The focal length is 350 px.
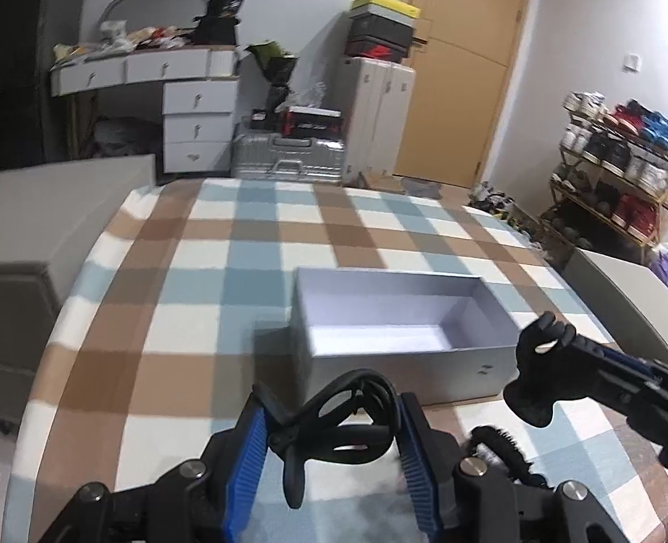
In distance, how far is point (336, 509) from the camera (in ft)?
0.58

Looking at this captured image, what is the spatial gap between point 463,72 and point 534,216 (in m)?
1.06

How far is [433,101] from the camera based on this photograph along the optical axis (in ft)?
6.80

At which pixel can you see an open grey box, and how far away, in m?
[406, 327], 0.336 m

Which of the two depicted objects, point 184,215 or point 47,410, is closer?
point 47,410

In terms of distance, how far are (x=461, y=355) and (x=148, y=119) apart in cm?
208.2

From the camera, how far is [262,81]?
5.701 ft

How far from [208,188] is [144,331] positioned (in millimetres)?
334

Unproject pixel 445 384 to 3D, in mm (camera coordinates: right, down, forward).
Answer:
(84, 84, 246)

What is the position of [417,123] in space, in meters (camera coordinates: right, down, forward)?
(0.550, -1.000, 2.152)

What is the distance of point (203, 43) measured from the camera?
1310 mm

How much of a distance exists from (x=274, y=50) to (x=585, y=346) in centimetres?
184.4

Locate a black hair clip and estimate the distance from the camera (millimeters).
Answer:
[338,429], 98 millimeters

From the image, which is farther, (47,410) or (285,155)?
(285,155)

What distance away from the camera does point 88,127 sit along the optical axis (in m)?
1.52

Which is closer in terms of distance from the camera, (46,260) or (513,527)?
(513,527)

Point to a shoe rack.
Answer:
(622,184)

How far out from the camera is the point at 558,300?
0.45m

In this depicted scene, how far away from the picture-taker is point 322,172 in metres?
1.49

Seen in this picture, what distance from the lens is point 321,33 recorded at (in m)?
1.70
